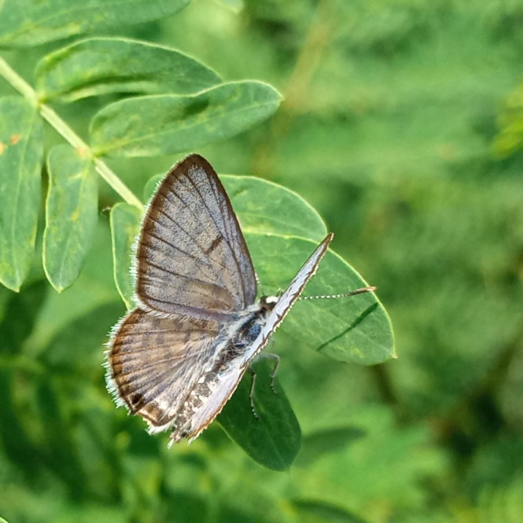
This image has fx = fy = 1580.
Determine the physical width of the butterfly. Report lengths in centimetres. Number only.
2.2

